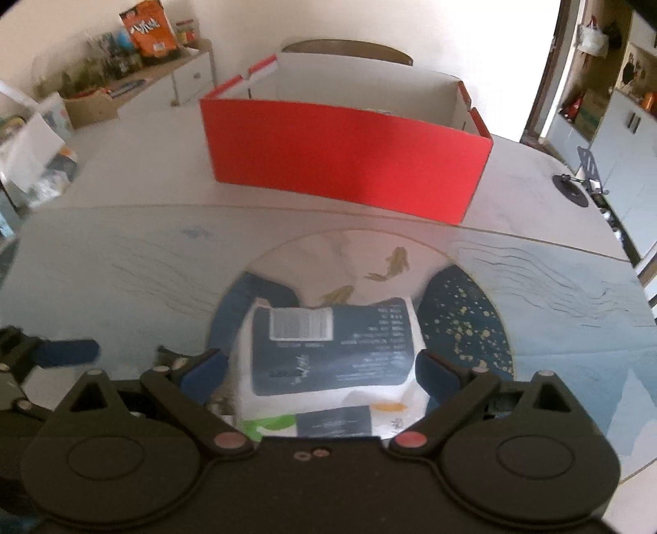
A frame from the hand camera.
estimated depth of the spot at 418,54 (inches) = 32.8
the spot at 327,418 depth estimate (inches) = 6.5
the spot at 184,190 depth beyond the spot at 504,401 (inches) = 9.8
the spot at 442,104 depth estimate (inches) = 14.4
deeper object, the spot at 527,390 vs the spot at 478,257 = spot at 478,257
the spot at 478,257 ↔ the spot at 504,401 distance (inches) = 9.1
the spot at 442,104 distance from the spot at 184,190 (inches) = 14.6
true distance the spot at 418,54 to the spot at 527,390 (inches) = 46.2
